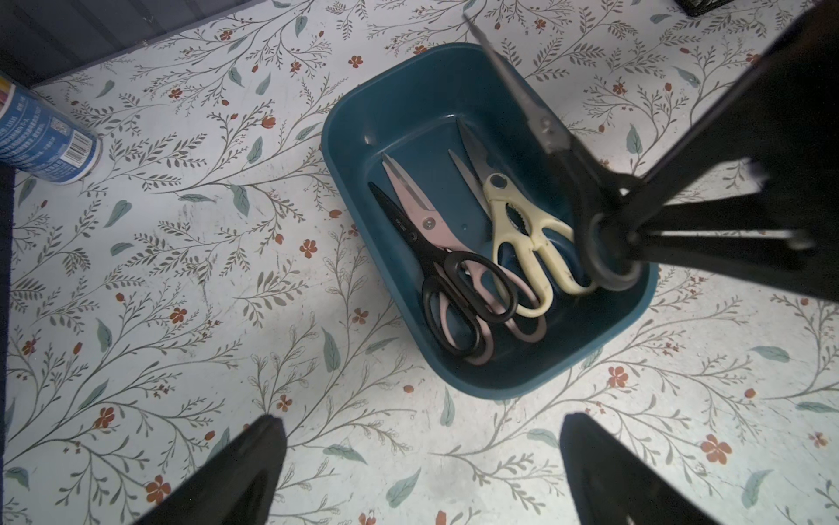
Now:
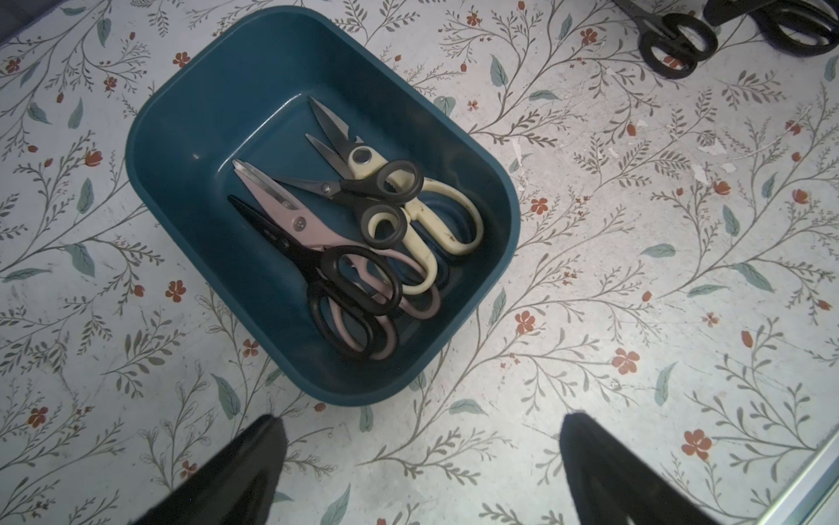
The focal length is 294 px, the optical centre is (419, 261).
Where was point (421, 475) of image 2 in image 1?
[488, 485]
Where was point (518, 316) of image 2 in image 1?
[612, 369]
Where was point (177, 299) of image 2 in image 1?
[308, 256]
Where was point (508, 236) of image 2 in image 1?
[642, 291]
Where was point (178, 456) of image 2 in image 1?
[278, 389]
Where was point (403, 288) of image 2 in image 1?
[518, 307]
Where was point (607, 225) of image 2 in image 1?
[719, 312]
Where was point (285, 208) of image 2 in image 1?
[419, 207]
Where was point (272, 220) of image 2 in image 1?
[406, 213]
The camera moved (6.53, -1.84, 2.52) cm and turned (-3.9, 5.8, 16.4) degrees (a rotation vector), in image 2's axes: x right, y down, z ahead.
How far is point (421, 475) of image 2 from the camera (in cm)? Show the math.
Same point in image 1: (488, 485)
Lens distortion: small, but non-square pixels can throw off triangulation
Depth ~ 20.2 cm
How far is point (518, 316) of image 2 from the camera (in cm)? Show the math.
Same point in image 1: (612, 369)
Lens distortion: small
Without the rotation = (612, 369) rotated by (3.9, -5.8, -16.4) degrees = (587, 291)
Parallax in x = 587 - 518 = 69 px
Pixels from centre = 587 - 419 = 168 px
Depth = (focal length * move right - pixels from centre * move ahead) / parallax = (294 * 6.53 - 168 * 2.52) / 69 = (1919.82 - 423.36) / 69 = 1496.46 / 69 = 21.7 cm
